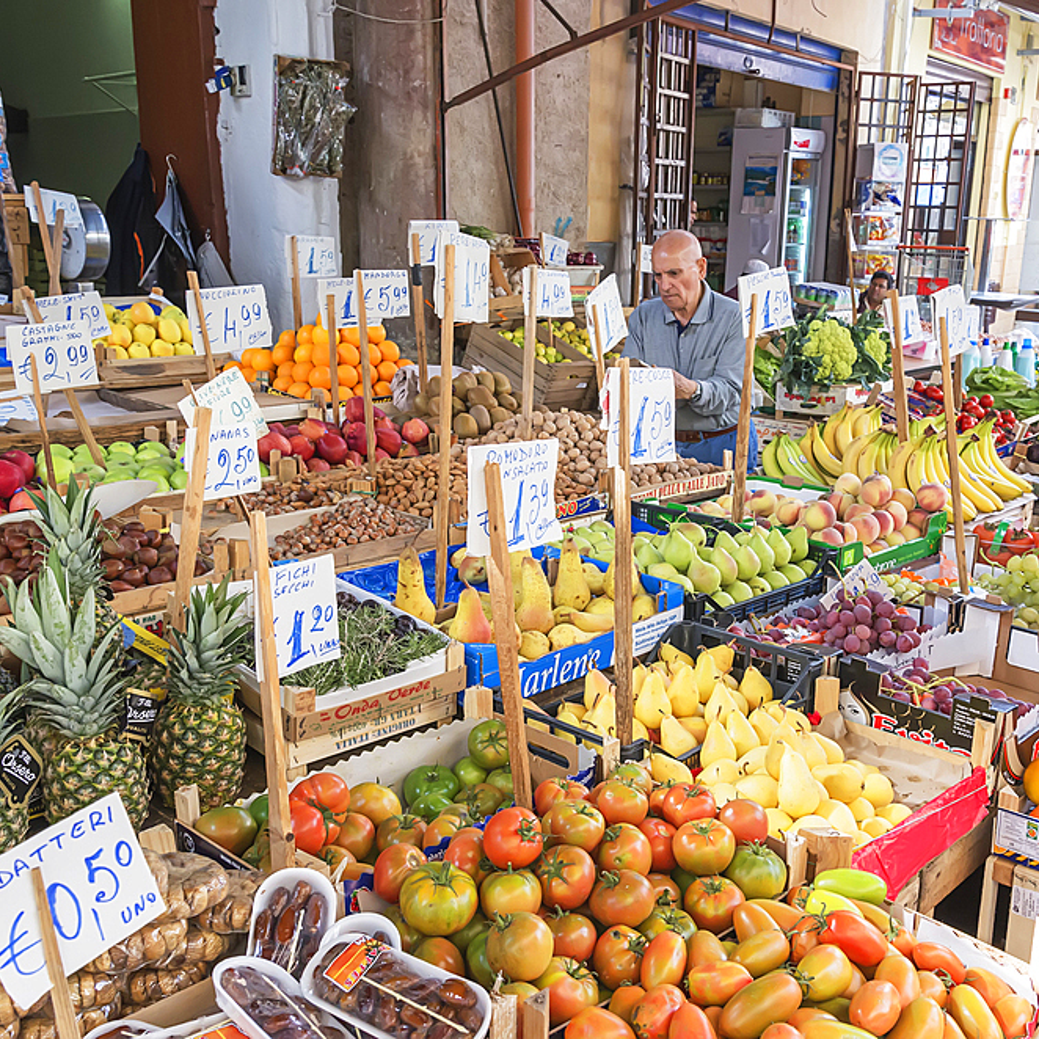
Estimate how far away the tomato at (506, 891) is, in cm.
180.3
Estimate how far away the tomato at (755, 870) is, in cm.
195.0
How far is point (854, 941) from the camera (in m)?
1.754
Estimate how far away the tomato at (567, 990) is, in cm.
169.5
